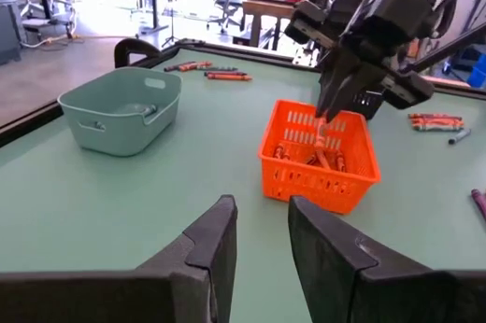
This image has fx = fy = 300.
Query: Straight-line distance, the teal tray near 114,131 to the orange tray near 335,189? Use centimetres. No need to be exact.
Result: Around 25cm, point to point.
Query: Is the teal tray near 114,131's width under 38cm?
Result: Yes.
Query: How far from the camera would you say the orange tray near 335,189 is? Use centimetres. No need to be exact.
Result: 30cm.
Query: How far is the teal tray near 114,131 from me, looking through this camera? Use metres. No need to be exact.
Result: The teal tray near 114,131 sits about 0.34m away.
